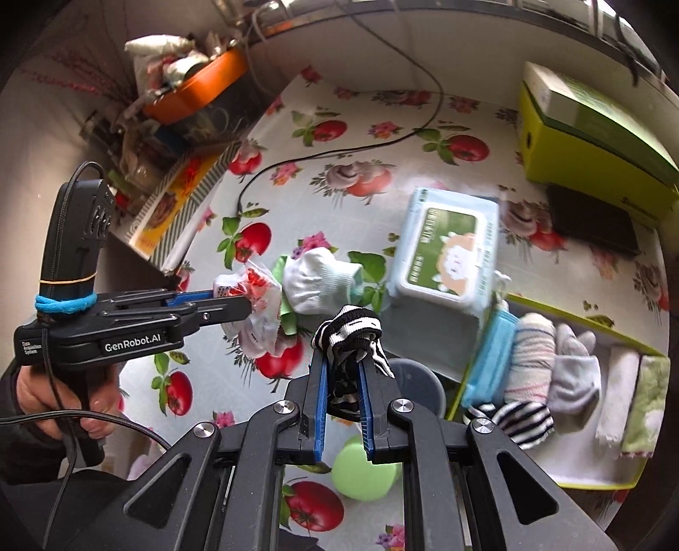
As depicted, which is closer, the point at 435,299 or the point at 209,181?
the point at 435,299

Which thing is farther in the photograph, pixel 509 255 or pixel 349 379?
pixel 509 255

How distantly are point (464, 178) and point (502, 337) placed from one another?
8.83 inches

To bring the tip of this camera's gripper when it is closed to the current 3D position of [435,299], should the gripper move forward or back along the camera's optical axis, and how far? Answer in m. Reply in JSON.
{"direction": "forward", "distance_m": 0.061}

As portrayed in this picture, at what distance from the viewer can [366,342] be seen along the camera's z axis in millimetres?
105

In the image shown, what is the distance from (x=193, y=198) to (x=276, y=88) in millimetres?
328

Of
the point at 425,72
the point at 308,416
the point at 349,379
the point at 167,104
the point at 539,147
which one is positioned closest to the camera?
the point at 308,416

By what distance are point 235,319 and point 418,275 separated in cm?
14.4

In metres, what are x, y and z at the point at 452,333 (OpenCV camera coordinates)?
(0.091, 0.036, 0.194)

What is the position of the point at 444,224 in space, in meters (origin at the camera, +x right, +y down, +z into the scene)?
(0.092, -0.056, 0.211)

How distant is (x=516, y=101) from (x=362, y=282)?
436 mm

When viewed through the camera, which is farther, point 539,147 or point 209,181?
point 209,181

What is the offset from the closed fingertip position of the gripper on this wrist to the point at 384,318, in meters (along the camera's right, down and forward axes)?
(0.038, -0.011, 0.092)

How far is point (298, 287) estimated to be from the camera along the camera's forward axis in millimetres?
272

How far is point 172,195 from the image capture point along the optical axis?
0.532 metres

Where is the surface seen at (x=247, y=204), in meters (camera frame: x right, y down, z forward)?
(-0.154, -0.139, 0.402)

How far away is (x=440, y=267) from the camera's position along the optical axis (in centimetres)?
19.7

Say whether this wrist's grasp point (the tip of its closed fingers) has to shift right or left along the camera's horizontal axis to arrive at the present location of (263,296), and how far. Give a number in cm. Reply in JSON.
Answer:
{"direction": "left", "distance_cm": 5.8}

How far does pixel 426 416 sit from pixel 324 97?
22.80 inches

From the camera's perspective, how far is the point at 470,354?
190mm

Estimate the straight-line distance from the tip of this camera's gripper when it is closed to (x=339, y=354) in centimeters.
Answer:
2.6

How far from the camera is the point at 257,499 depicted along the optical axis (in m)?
0.042

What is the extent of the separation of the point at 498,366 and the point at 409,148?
12.78 inches

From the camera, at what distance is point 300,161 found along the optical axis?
40.5cm

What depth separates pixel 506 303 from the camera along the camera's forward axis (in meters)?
0.199

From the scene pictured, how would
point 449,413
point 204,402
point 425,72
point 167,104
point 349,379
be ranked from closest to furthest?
point 349,379 → point 449,413 → point 204,402 → point 425,72 → point 167,104

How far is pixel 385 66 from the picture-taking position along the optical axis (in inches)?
14.12
